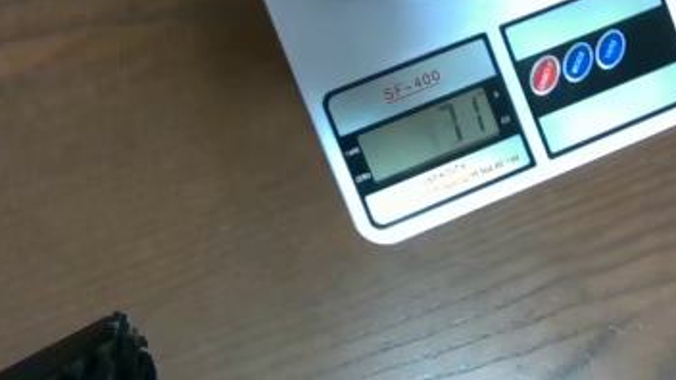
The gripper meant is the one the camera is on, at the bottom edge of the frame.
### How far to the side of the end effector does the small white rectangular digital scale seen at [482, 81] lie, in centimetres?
2.2 centimetres to the right or so.

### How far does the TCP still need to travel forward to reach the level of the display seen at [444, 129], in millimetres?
150 millimetres ahead.

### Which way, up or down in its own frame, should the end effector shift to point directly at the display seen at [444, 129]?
The gripper should go down.

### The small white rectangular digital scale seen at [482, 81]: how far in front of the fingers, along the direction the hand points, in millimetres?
Around 160 millimetres to go.

